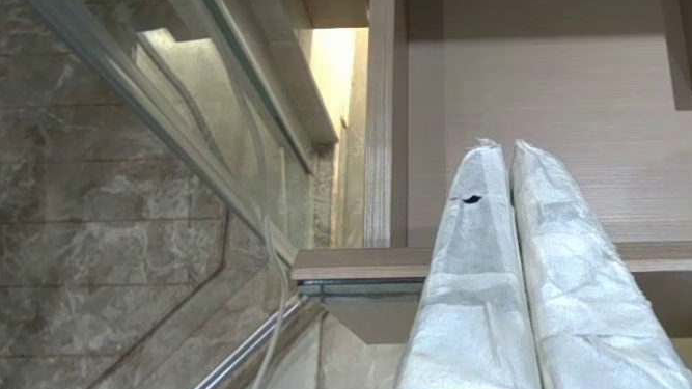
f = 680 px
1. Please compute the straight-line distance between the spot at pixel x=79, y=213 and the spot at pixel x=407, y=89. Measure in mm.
443
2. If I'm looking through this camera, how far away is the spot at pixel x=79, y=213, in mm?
801
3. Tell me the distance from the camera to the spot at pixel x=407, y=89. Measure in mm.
544
